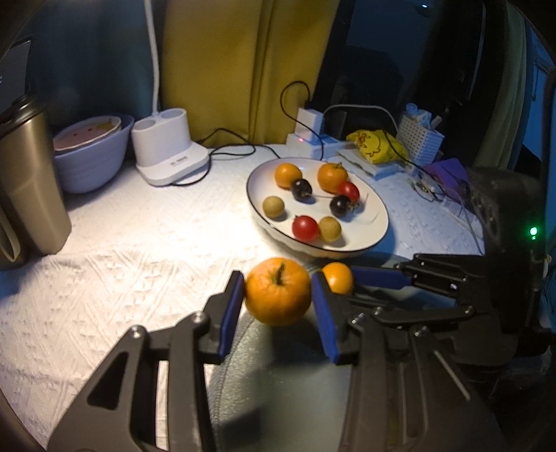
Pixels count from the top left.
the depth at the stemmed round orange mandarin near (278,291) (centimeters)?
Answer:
Estimated at 11.1 centimeters.
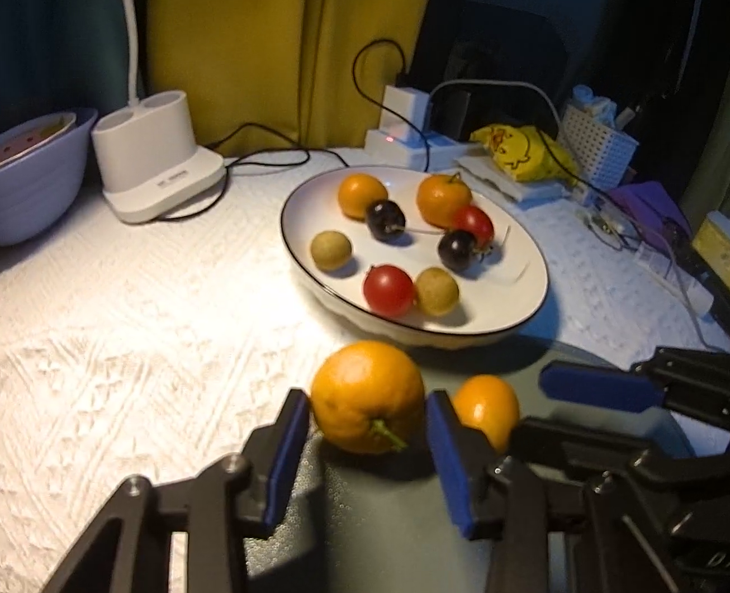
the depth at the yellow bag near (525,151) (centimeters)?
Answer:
Estimated at 32.1 centimeters.
